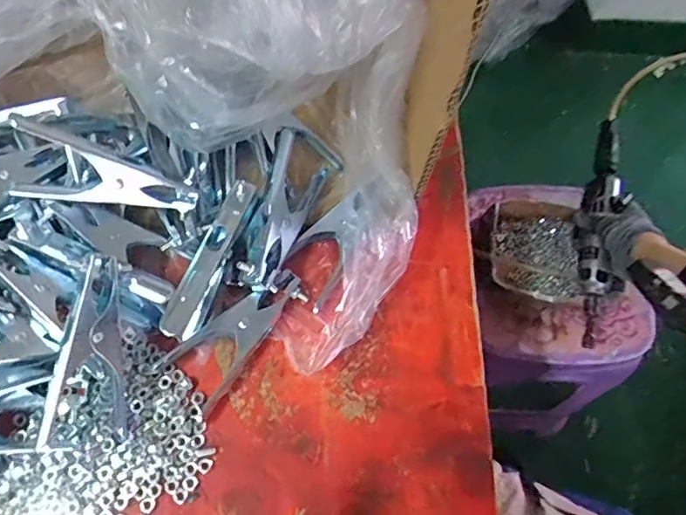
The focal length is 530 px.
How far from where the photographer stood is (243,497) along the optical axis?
392 mm

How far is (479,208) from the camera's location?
0.893 metres

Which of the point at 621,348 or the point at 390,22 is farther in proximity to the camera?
the point at 621,348

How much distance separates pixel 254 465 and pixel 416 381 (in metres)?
0.143

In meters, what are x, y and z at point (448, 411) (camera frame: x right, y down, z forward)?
(0.085, 0.124, 0.431)

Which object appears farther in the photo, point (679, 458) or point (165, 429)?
point (679, 458)

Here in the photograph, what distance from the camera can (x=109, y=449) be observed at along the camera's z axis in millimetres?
391

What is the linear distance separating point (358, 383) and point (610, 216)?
442 mm

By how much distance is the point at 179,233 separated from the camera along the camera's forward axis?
42.6 cm

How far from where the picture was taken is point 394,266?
438mm

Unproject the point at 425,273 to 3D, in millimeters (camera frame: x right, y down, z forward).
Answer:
(73, 14, 475)

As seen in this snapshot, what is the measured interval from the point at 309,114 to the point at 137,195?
19.3 cm

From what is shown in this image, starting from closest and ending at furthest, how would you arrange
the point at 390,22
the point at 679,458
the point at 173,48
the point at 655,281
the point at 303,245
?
1. the point at 390,22
2. the point at 173,48
3. the point at 303,245
4. the point at 655,281
5. the point at 679,458

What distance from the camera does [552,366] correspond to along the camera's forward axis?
2.650 feet

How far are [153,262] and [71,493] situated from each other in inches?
7.38

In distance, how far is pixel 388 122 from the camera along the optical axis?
1.396ft

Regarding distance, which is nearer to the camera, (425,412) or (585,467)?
(425,412)

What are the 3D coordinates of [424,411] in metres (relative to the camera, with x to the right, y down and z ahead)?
(0.065, 0.125, 0.434)

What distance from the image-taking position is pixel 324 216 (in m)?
0.472

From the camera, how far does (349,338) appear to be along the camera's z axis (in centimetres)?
42.0

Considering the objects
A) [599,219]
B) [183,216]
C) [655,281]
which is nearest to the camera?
[183,216]

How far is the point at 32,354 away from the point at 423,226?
337 millimetres

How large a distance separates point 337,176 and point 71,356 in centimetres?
26.4
